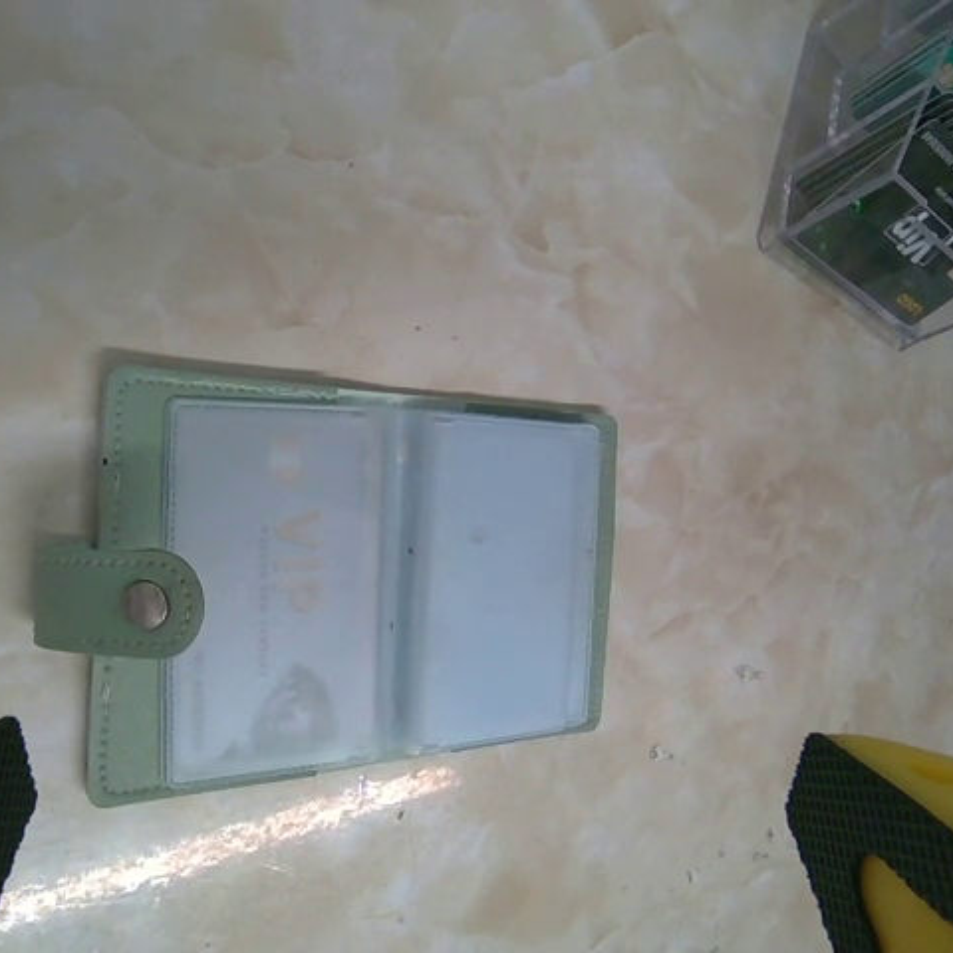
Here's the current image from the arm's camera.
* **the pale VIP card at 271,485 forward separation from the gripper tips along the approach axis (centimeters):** 11.0
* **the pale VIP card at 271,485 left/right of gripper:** left
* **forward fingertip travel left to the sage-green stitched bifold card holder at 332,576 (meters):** 0.106
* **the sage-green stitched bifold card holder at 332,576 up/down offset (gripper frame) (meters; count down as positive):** 0.041
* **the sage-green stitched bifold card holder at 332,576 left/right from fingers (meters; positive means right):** -0.021
